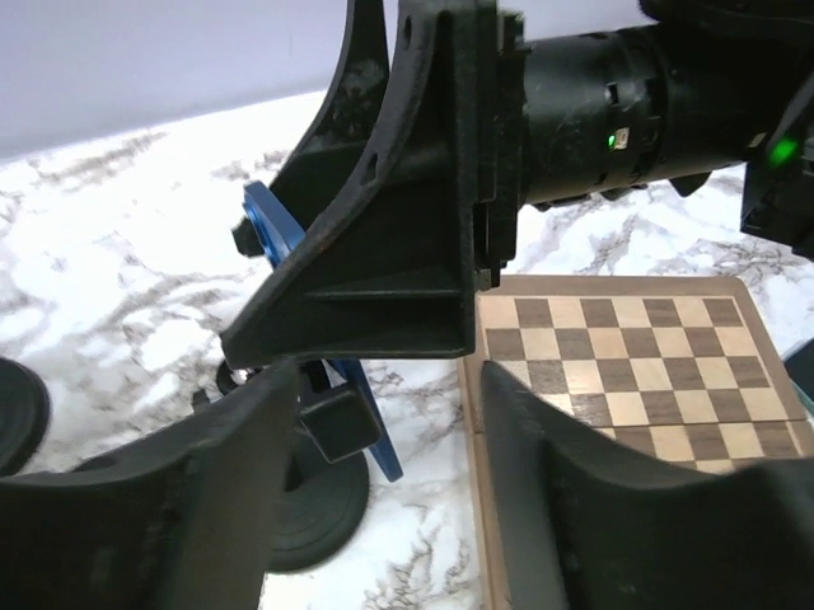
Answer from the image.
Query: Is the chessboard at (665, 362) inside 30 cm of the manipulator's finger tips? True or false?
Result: false
